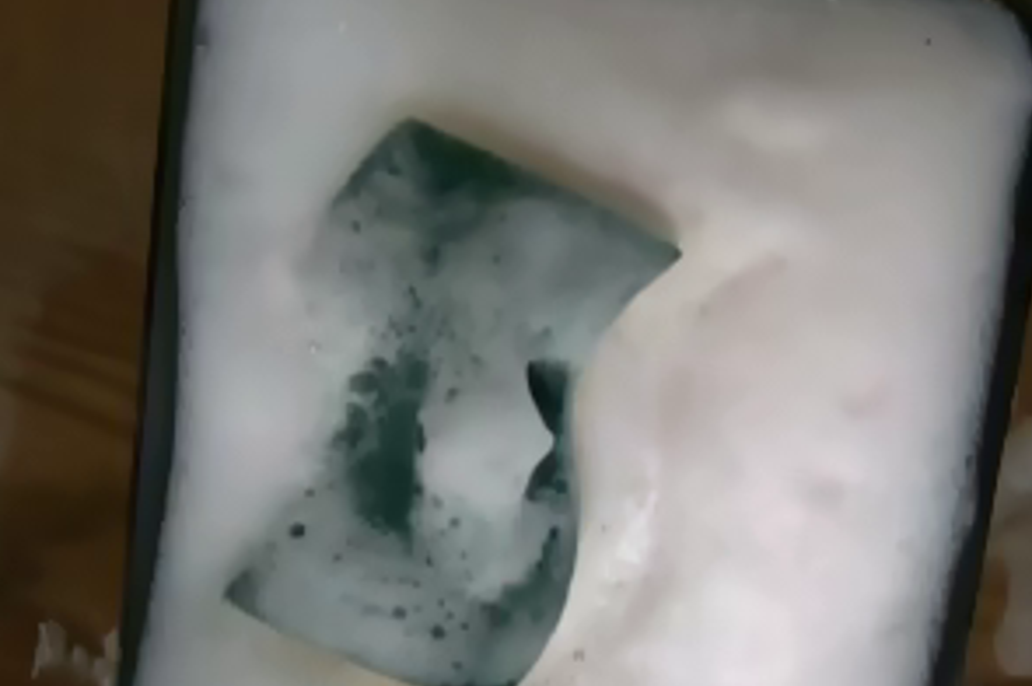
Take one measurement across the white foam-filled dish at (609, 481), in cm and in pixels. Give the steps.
Physical size ~ 18.0 cm
Endpoints: (170, 443), (975, 513)
Apparent size = sqrt((975 - 170)**2 + (513 - 443)**2) = 808 px
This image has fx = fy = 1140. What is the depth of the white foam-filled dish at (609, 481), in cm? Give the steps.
Distance = focal length * physical size / apparent size = 1140 * 18.0 / 808 = 25.4 cm
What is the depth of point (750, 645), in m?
0.264
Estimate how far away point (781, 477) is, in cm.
25.9
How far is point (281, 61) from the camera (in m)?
0.229
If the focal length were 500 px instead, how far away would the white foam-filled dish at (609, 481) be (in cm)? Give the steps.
Distance = focal length * physical size / apparent size = 500 * 18.0 / 808 = 11.1 cm
